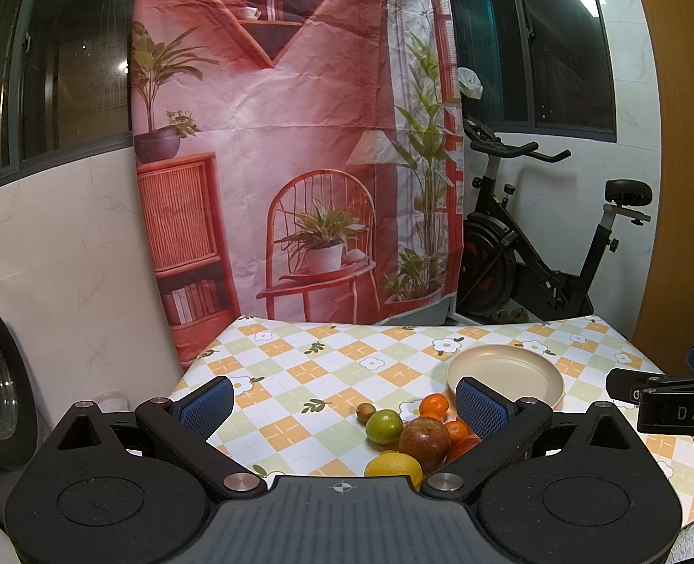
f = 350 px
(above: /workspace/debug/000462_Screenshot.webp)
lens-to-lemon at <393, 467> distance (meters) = 0.326
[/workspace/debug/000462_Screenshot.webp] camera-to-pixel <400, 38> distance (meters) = 1.063
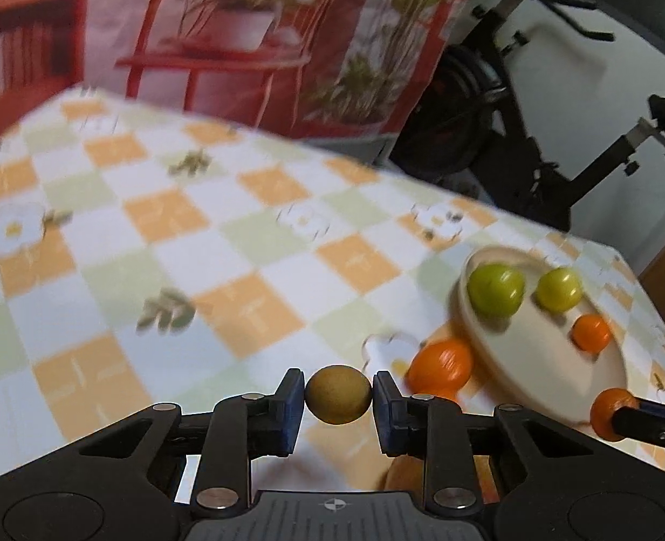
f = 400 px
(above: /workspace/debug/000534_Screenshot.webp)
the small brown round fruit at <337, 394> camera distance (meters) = 0.140
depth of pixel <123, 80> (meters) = 0.614
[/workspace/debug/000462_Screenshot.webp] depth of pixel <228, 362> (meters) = 0.621
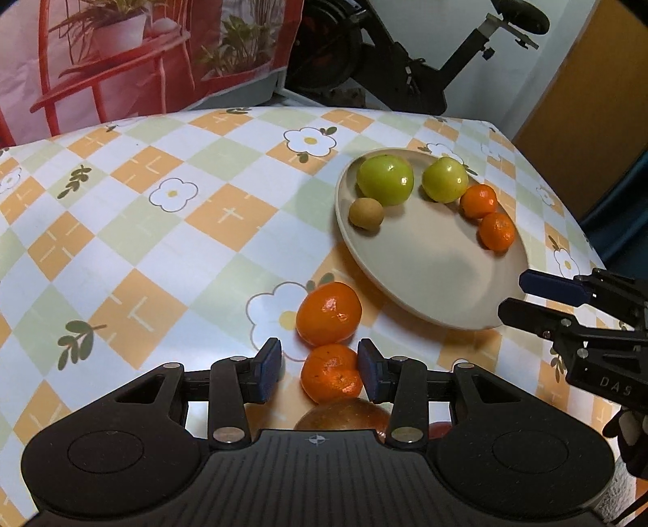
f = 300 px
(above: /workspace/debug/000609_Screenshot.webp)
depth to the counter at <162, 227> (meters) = 0.217
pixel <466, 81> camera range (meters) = 1.025
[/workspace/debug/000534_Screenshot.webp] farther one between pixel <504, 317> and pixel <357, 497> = pixel <504, 317>
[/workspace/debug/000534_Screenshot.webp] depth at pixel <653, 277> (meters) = 0.717
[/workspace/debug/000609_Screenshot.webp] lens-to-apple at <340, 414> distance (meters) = 0.128
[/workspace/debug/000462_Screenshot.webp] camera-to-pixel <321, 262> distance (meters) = 1.136
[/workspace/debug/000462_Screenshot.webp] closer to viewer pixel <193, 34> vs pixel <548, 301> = pixel <193, 34>
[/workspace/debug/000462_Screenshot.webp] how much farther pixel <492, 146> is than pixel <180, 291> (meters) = 0.314
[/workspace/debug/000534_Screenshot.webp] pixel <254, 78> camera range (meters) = 0.813
